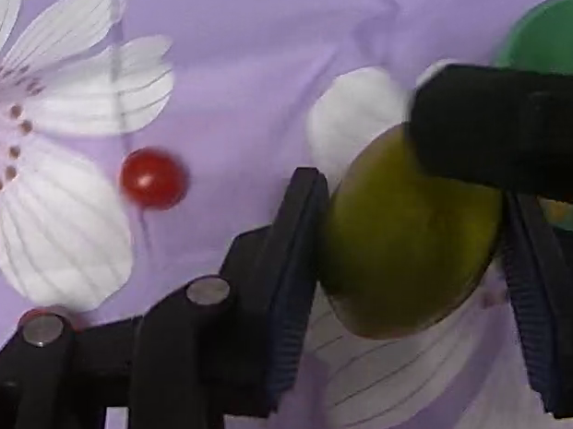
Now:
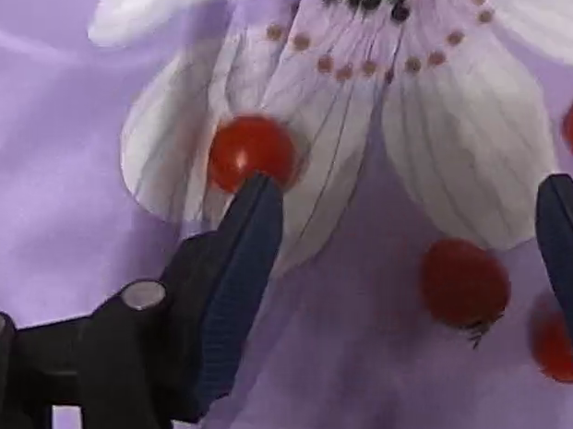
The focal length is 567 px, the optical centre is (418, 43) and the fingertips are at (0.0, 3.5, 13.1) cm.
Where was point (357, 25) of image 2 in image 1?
out of view
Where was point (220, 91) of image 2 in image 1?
out of view
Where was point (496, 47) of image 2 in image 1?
[48, 145]
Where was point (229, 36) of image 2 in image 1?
out of view
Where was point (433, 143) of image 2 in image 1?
[25, 238]
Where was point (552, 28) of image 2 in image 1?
[81, 112]
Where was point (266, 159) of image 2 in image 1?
out of view
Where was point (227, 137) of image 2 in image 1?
out of view
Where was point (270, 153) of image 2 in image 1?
out of view
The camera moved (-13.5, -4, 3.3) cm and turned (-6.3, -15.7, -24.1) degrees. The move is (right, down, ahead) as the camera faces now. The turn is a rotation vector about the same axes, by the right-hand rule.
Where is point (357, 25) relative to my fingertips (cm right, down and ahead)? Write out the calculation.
Match in image 1: out of view, so can't triangulate
Depth ≈ 20.8 cm
Right of the camera = (x − centre x) × depth ÷ focal length = (357 − 418) × 20.8 ÷ 567 = -2.2 cm
Down from the camera = (y − centre y) × depth ÷ focal length = (25 − 43) × 20.8 ÷ 567 = -0.7 cm
Offset = (right, down, depth) − fingertips = (-2.2, -0.7, 20.8) − (0.0, 3.5, 13.1) = (-2.2, -4.2, 7.7) cm
Is that point where the fingertips would close? no
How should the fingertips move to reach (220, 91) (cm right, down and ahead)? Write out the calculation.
Match in image 1: out of view, so can't triangulate
Depth ≈ 18.2 cm
Right of the camera ≈ -6.7 cm
Down from the camera ≈ 1.6 cm
Offset = (right, down, depth) − fingertips = (-6.7, 1.6, 18.2) − (0.0, 3.5, 13.1) = (-6.7, -1.9, 5.1) cm
Is that point where the fingertips would close? no
